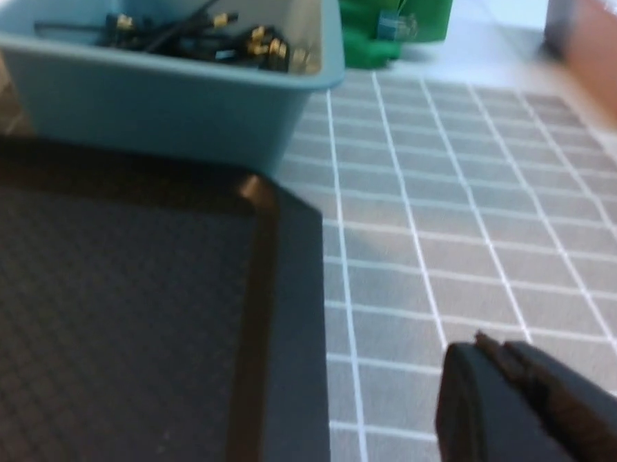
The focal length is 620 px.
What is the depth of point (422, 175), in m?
0.454
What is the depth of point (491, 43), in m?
0.730
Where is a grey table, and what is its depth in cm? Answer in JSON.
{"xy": [495, 241], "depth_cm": 39.5}
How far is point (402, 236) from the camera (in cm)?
38.9
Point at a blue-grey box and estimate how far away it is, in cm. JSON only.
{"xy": [164, 103], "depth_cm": 38.0}
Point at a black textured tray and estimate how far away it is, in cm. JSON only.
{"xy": [12, 297], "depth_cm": 30.6}
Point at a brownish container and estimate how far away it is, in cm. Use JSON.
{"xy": [612, 54], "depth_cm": 59.4}
